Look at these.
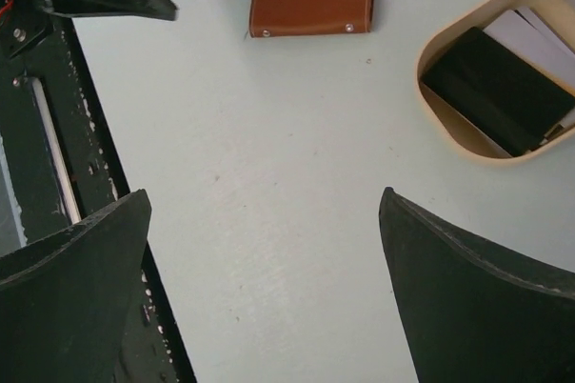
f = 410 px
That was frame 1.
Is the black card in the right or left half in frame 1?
Right.

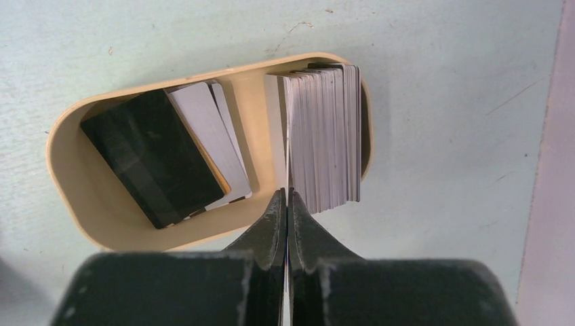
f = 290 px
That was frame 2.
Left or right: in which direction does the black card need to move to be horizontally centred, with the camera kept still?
Right.

